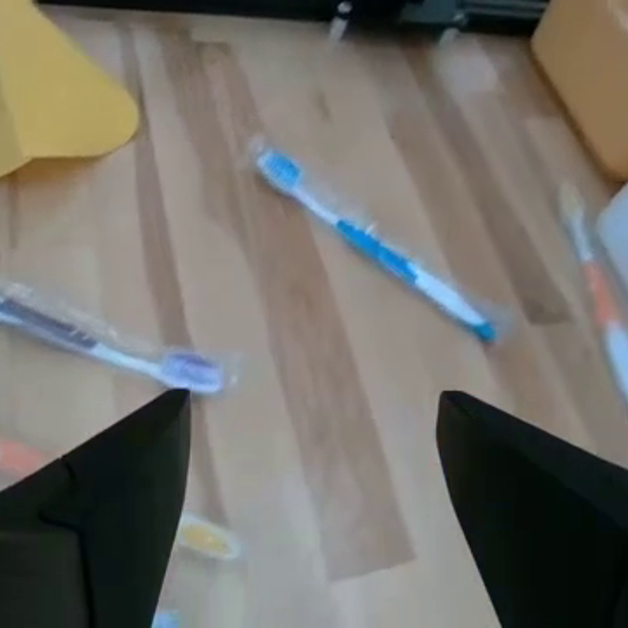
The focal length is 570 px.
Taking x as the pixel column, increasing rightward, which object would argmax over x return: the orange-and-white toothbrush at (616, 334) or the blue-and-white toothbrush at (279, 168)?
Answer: The orange-and-white toothbrush.
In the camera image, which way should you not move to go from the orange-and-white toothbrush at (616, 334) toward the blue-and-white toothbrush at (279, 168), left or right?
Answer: Right.
